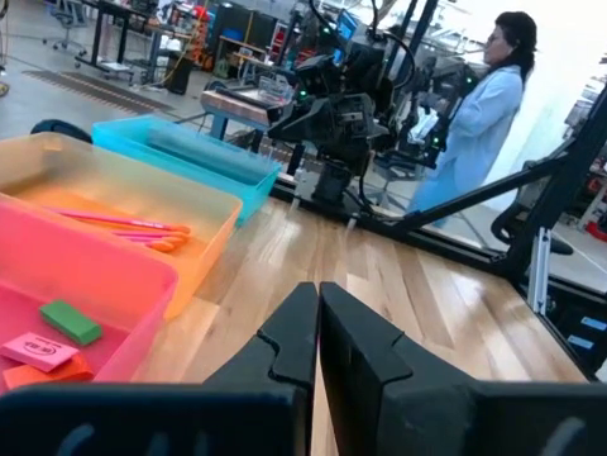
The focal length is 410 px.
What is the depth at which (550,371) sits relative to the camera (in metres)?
0.500

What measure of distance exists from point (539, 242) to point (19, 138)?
2.543ft

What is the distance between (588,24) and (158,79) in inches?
171.48

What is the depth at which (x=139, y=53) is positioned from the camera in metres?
4.949

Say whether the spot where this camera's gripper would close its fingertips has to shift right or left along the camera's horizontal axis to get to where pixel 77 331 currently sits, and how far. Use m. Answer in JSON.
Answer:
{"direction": "left", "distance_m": 0.174}

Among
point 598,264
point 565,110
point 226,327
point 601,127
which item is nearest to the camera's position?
point 226,327

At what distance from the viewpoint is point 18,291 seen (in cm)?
31.9

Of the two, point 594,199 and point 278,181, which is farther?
point 594,199

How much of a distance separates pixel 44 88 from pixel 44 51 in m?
1.329

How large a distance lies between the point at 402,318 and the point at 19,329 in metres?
0.391

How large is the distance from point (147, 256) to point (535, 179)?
641 mm

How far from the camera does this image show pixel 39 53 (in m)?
4.964

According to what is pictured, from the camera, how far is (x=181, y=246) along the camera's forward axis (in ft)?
1.553

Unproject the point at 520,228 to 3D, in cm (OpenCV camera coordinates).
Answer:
(38.2, 0.1, 73.6)

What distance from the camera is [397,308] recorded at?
0.519 m

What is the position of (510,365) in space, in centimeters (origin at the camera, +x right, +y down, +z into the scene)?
(23.9, 15.9, 48.1)

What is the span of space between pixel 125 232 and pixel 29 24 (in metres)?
6.161

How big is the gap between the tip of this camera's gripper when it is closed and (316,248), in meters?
0.490

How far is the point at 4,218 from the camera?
0.307m

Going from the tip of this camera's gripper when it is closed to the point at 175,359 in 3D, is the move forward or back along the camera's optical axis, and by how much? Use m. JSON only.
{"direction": "forward", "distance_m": 0.206}

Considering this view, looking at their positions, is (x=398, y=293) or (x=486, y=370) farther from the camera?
(x=398, y=293)

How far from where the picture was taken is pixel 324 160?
73.5 centimetres

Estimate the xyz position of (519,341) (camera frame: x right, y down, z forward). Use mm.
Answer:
(283, 149, 546)

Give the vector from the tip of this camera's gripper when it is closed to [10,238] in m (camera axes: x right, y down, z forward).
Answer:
(-0.238, -0.012, 0.204)

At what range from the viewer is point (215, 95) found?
68.66 inches

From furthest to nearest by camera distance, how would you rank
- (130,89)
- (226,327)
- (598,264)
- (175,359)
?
1. (130,89)
2. (598,264)
3. (226,327)
4. (175,359)

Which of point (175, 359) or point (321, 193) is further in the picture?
point (321, 193)
